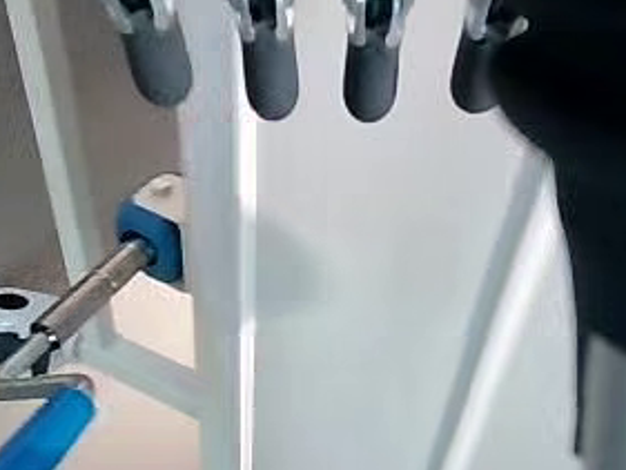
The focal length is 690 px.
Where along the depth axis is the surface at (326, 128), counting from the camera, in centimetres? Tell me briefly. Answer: The range from the camera to the surface at (326, 128) is 28.3 cm.
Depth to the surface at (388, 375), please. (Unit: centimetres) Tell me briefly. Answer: The surface at (388, 375) lies at roughly 32.6 cm from the camera.
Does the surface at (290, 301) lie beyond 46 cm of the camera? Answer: No.
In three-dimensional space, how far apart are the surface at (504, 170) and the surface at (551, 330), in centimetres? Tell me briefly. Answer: Taking depth into account, the surface at (504, 170) and the surface at (551, 330) are 7.0 cm apart.
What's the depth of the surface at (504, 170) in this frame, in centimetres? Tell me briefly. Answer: Looking through the camera, the surface at (504, 170) is about 24.9 cm away.
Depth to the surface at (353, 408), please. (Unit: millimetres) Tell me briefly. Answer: The estimated depth of the surface at (353, 408) from the camera is 352 mm.
